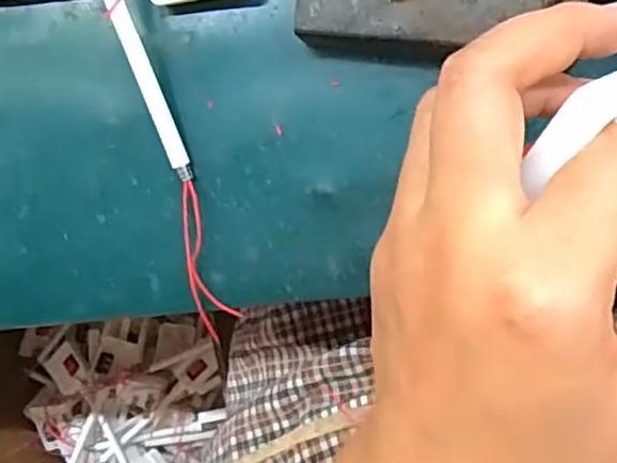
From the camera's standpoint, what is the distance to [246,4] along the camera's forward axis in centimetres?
29.0

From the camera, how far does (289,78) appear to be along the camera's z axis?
28.8cm

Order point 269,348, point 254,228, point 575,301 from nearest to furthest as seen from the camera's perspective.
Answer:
point 575,301 → point 254,228 → point 269,348

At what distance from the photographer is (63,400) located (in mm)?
756

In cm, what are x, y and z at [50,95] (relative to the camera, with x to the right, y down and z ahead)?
(-11.6, -6.2, 31.0)

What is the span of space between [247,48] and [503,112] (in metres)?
0.159

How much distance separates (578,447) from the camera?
0.156 meters

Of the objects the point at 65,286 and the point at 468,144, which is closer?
the point at 468,144

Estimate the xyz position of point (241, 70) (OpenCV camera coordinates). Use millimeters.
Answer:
(-29, -70, 292)

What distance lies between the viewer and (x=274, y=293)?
29.8 centimetres

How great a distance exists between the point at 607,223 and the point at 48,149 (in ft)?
0.820

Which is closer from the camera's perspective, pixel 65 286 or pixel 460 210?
pixel 460 210

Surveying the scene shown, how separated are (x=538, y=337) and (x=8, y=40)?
0.268m

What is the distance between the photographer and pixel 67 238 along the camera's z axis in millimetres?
314

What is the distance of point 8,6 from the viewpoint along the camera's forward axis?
0.308 meters

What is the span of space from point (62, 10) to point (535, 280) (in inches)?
9.87

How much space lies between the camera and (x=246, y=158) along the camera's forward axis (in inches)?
11.64

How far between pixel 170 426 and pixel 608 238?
0.656 m

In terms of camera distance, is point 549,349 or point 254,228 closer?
point 549,349

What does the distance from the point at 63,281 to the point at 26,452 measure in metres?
0.639

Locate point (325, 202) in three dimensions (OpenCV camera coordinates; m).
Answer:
(0.007, -0.013, 0.290)

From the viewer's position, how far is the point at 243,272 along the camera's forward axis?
0.298 metres

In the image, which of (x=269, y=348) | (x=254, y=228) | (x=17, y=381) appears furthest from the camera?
(x=17, y=381)
